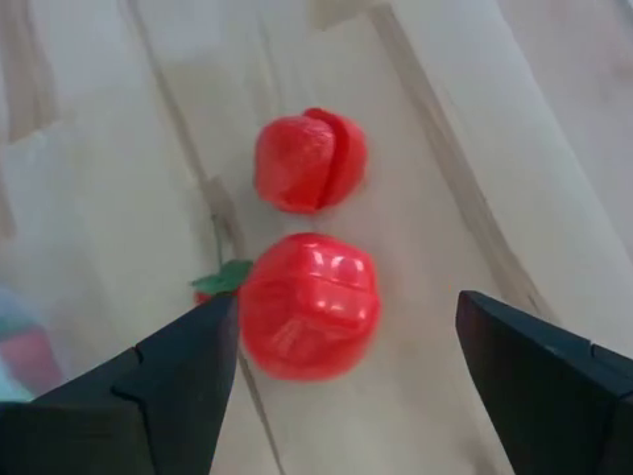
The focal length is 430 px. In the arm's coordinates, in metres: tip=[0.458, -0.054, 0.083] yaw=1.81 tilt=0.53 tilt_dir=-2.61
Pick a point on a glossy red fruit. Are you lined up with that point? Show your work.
Glossy red fruit: pixel (309, 290)
Spot straight below the gripper: (369, 306)
Gap right in the image ≈ -0.019 m
Gap up in the image ≈ 0.006 m
Image right, in the arm's axes = (cos(yaw), sin(yaw)) = (cos(1.81), sin(1.81)) = (-0.237, 0.972)
Image up, in the arm's axes = (-sin(yaw), cos(yaw)) = (-0.972, -0.237)
Move = gap right × image right + gap up × image up = -0.019 × (-0.237, 0.972) + 0.006 × (-0.972, -0.237) = (-0.001, -0.020) m
Target = tip + move = (0.458, -0.054) + (-0.001, -0.020) = (0.457, -0.074) m
Length of the move = √((-0.001)² + (-0.020)²) = 0.02002 m
Lined up (within 0.02 m)? 0.02002 ≥ 0.02, so no
